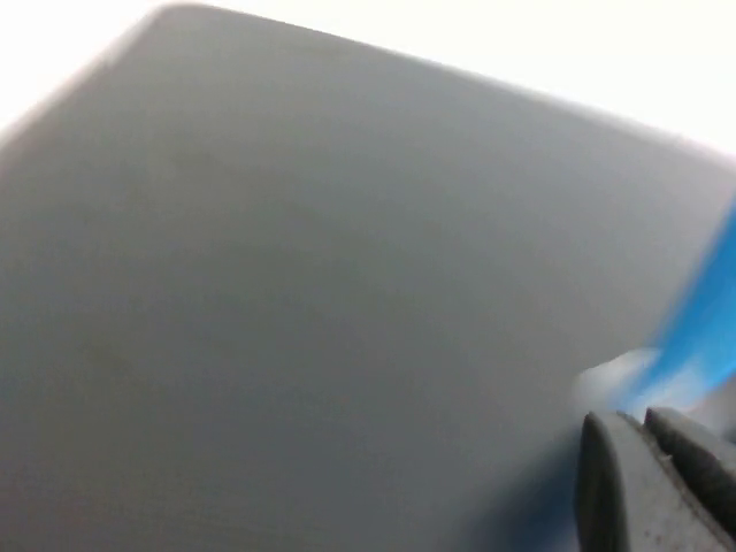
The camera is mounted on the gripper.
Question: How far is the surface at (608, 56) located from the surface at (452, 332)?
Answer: 0.369 m

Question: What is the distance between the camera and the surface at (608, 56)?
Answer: 0.585 m

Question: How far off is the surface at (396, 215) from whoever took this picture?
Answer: 0.395 m

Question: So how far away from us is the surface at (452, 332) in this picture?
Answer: 0.328 m

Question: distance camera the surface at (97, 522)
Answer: 0.195 m

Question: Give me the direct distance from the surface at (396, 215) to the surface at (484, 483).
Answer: 0.176 m

